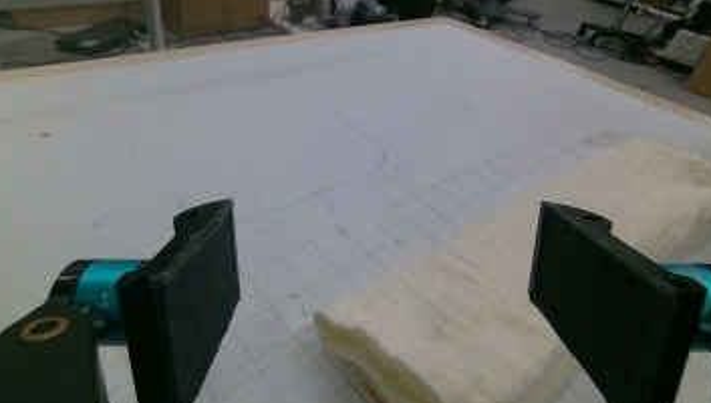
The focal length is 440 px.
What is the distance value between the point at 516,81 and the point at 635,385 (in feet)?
1.473

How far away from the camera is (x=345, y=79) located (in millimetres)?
409

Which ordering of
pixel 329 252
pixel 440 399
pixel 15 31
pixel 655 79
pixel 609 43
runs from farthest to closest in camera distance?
1. pixel 609 43
2. pixel 655 79
3. pixel 15 31
4. pixel 329 252
5. pixel 440 399

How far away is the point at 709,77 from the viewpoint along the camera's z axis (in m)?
2.548

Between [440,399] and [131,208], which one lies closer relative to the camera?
[440,399]

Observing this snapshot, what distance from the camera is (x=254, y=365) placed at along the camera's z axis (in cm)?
16.8

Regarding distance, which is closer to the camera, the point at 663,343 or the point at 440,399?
the point at 663,343

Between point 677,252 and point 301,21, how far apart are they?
8.459ft

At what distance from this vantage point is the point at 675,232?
246 millimetres

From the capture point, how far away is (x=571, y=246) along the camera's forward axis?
0.291ft

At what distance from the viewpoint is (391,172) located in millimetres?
294

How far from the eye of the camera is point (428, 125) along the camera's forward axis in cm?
35.6

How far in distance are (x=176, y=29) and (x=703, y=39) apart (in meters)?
3.110

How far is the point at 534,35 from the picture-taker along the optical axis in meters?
3.139

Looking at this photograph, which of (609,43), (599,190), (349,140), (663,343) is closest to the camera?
(663,343)

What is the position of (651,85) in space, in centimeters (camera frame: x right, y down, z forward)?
(174.4, -68.4, 262.2)

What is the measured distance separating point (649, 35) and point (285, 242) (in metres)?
3.701

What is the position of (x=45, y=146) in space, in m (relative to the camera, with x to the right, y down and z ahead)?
(-0.191, -0.034, 0.263)

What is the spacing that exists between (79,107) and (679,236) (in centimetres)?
39.2

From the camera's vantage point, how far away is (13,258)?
0.629ft

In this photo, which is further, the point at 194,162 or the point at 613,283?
the point at 194,162

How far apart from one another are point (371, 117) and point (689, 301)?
0.303m

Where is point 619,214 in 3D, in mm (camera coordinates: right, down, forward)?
(146, 7, 245)
